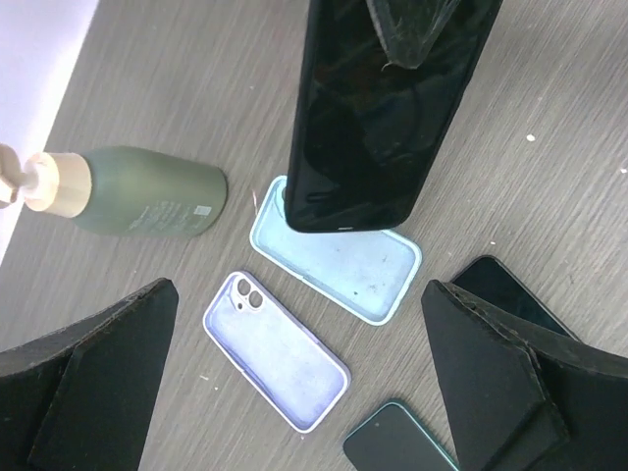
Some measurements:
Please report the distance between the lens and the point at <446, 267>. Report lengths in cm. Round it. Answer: 33 cm
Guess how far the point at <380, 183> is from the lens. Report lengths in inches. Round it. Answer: 9 in
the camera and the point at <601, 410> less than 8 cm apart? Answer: yep
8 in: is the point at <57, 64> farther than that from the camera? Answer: yep
